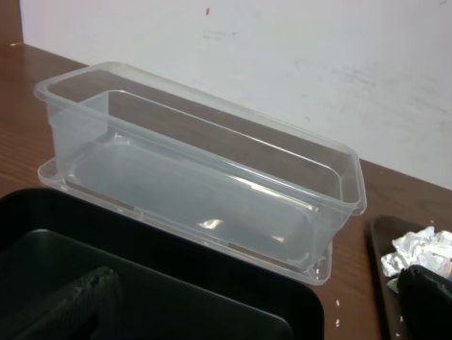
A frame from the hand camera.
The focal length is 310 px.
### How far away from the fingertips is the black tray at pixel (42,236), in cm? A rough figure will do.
26

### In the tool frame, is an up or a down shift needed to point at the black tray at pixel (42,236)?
down

